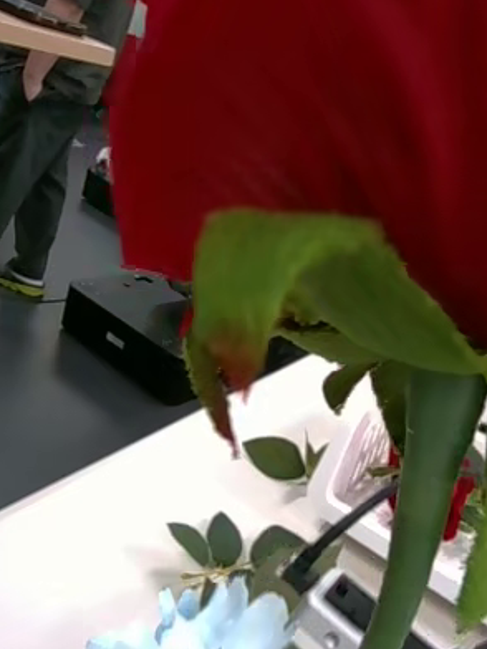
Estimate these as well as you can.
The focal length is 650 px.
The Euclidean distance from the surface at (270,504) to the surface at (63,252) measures 2.619 meters.
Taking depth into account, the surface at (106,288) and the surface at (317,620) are 2.246 meters apart.
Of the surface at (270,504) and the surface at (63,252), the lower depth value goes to the surface at (270,504).
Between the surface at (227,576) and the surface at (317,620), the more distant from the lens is the surface at (227,576).
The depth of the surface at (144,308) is 2.369 meters.
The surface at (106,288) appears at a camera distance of 2.440 meters.
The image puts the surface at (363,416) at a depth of 0.615 meters.
